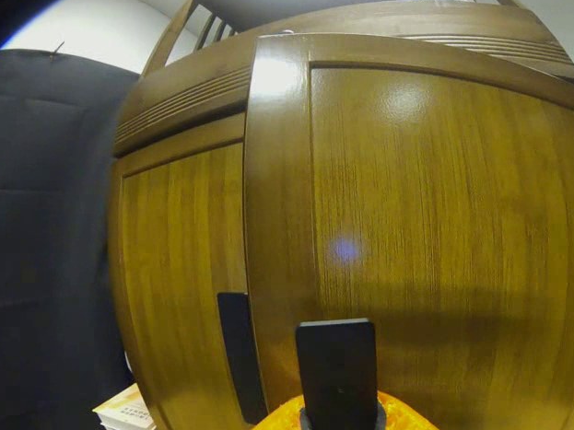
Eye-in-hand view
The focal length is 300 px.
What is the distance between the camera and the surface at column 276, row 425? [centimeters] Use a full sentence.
The z-distance from the camera to the surface at column 276, row 425 is 9 centimeters.
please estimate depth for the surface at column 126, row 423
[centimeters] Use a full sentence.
The surface at column 126, row 423 has a depth from the camera of 35 centimeters.
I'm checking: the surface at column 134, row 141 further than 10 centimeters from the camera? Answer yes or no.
yes
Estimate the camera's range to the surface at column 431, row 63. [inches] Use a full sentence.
Along the camera's viewing axis, the surface at column 431, row 63 is 7 inches out.
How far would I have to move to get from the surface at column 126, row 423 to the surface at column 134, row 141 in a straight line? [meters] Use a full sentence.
Measured in 3D, the distance from the surface at column 126, row 423 to the surface at column 134, row 141 is 0.52 meters.
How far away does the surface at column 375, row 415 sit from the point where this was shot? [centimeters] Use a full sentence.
Looking through the camera, the surface at column 375, row 415 is about 8 centimeters away.
